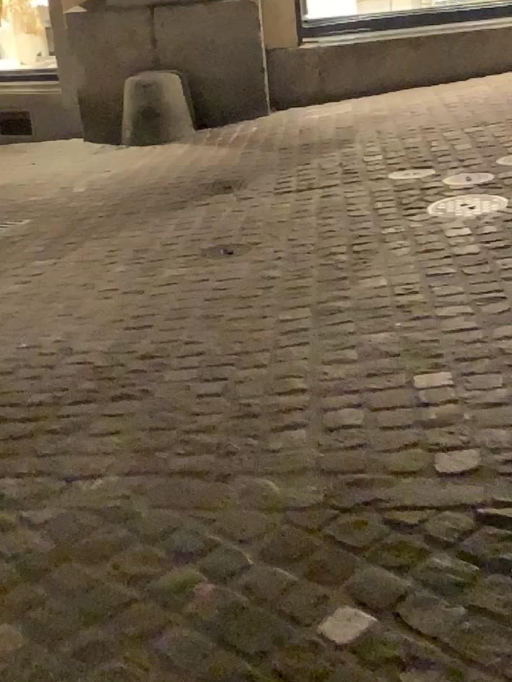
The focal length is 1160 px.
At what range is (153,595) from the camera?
6.96 ft

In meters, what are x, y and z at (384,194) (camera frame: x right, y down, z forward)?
(0.52, -0.59, 4.67)

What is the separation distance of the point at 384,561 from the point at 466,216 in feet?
7.50

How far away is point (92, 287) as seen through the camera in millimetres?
4006

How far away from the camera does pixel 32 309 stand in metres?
3.86

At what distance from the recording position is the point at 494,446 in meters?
2.46

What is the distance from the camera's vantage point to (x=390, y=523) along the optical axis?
223 centimetres

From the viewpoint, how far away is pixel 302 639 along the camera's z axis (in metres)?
1.95

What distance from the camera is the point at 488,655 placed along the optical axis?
1.85m

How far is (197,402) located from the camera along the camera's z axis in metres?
2.87

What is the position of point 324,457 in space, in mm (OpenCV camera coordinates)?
(144, 247, 2512)

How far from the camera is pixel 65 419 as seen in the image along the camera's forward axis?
2.90 m

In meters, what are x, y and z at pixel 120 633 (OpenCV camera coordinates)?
(-0.23, 0.50, 2.03)
